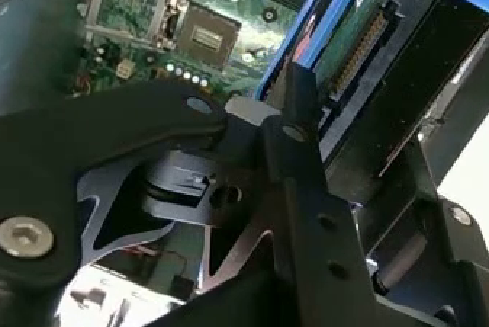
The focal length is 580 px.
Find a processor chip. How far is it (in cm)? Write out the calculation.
Location: (208, 34)
Edge pixels: (180, 26), (233, 47)
Apparent size = sqrt((233 - 180)**2 + (47 - 26)**2) = 57 px
True size ~ 4.3 cm
Distance from the camera = focal length * true size / apparent size = 580 * 4.3 / 57 = 43.8 cm
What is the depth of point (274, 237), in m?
0.090
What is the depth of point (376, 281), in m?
0.128
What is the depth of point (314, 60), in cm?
15.7
